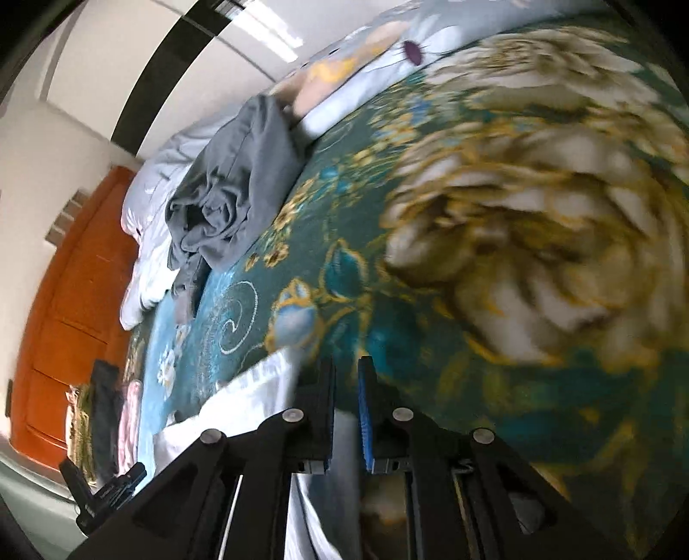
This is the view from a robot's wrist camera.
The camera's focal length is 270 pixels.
Roughly how far is the rumpled grey garment located at (232, 185) from the point at (507, 333) in the actual scene? -> roughly 0.399 meters
Roughly how far is the point at (224, 260) from the point at (253, 289) in the actual scene? -> roughly 0.116 meters
Roughly how far is the point at (127, 273) from the point at (546, 142) in the actual scene? -> roughly 1.529 meters
Roughly how far is the point at (359, 138) from the point at (325, 373) in the actual scene? -> roughly 0.253 meters
